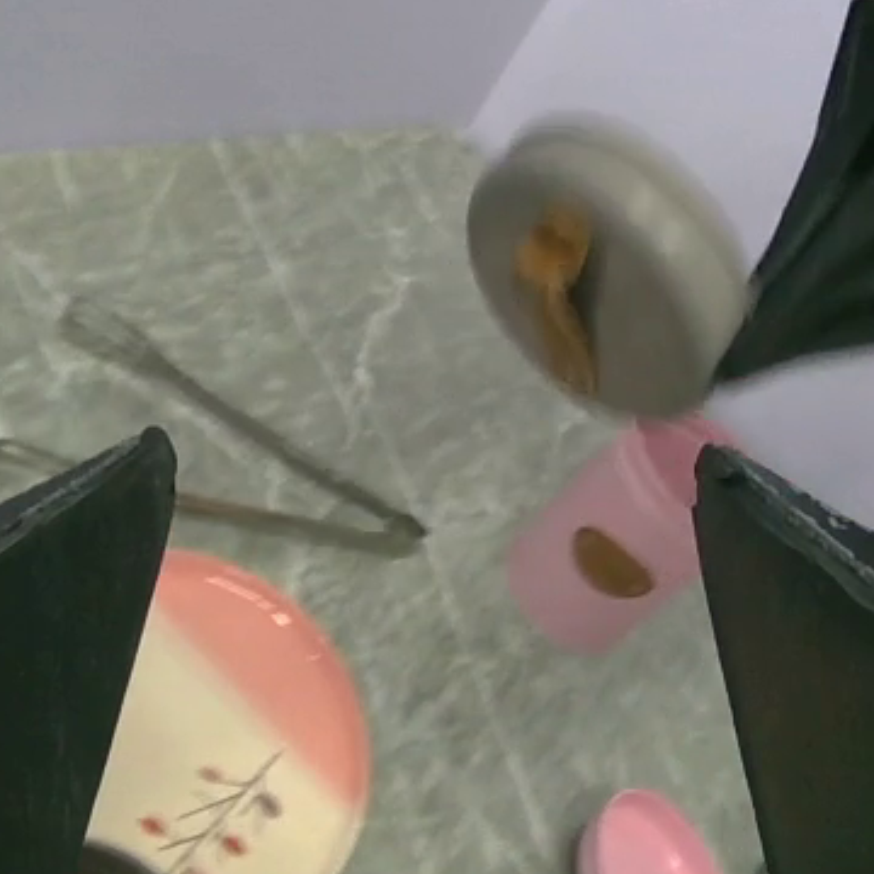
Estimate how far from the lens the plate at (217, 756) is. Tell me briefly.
I'd say 18.6 in.
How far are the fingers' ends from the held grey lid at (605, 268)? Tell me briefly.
5.9 in in a straight line.
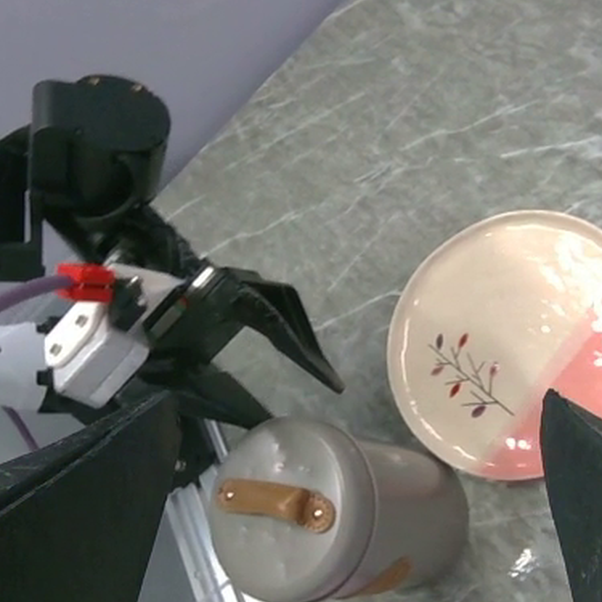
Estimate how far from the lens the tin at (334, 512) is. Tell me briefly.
I'd say 13.4 in.
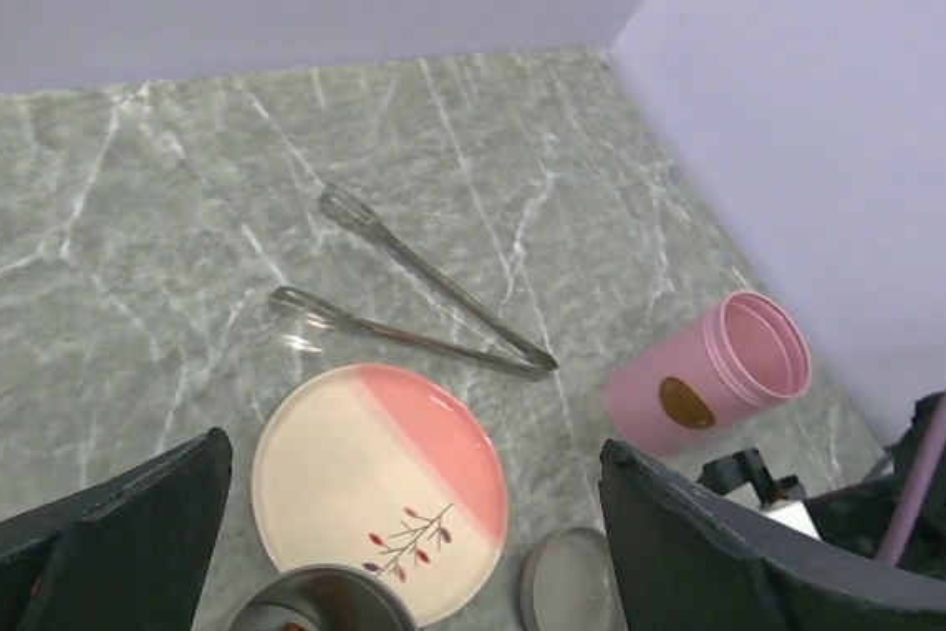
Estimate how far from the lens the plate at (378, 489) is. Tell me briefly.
I'd say 19.9 in.
